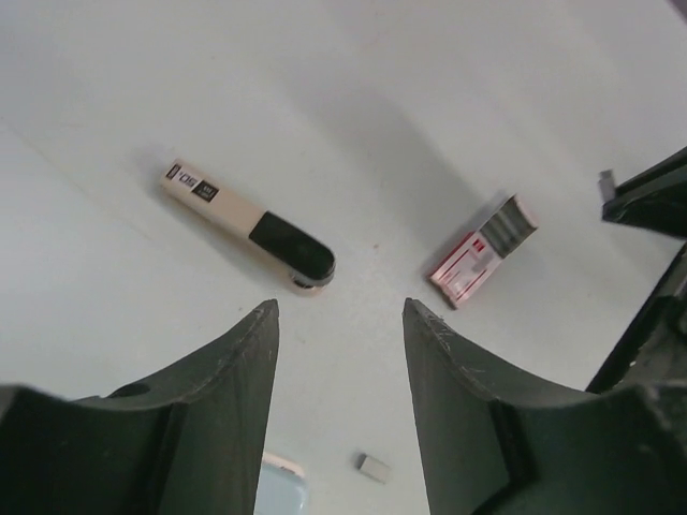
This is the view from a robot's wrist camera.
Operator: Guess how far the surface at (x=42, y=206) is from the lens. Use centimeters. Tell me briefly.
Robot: The range from the camera to the surface at (x=42, y=206) is 31.4 cm.
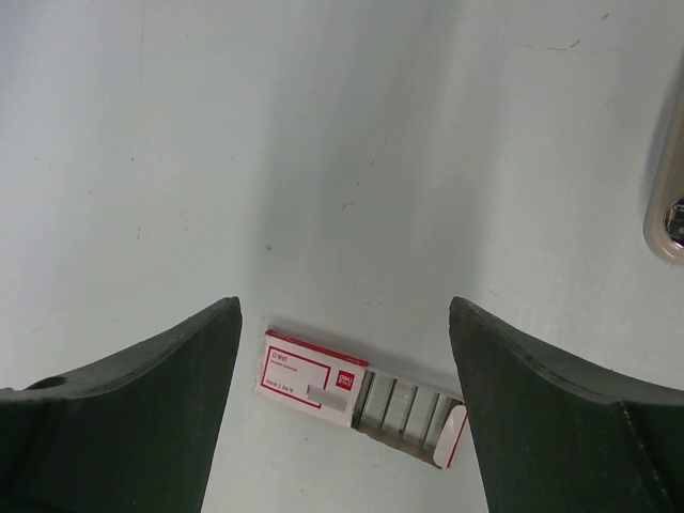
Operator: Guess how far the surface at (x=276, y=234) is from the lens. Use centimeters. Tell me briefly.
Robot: The range from the camera to the surface at (x=276, y=234) is 27.1 cm.
